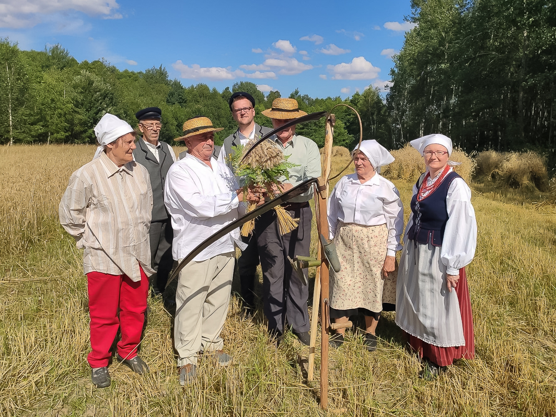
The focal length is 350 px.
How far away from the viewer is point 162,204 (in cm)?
389

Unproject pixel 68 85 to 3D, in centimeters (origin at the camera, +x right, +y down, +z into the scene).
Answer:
(-2282, -1344, 3841)

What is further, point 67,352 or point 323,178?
point 67,352

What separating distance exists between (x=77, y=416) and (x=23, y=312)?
153cm

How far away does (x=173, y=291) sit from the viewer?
4.35m

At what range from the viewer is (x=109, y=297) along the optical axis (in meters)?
2.66

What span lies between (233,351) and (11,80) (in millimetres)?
35340

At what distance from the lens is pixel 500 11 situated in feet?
55.9

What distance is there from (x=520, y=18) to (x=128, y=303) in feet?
65.1

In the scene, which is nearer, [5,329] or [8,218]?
[5,329]

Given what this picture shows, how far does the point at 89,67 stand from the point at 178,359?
238 feet

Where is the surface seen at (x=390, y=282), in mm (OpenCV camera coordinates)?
(1038, 688, 3232)

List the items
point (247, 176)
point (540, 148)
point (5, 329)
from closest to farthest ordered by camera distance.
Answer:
point (247, 176) → point (5, 329) → point (540, 148)

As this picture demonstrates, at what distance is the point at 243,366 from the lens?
2786mm

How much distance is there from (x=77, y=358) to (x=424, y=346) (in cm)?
287

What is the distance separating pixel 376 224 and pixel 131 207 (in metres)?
2.02

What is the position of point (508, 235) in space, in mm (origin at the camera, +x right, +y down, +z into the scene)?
(3998, 465, 6008)

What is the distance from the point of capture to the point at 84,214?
2.59m

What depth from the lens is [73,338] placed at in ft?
10.1

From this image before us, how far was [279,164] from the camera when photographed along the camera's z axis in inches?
97.6

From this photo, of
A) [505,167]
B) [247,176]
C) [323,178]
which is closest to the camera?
[323,178]

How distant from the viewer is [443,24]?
978 inches
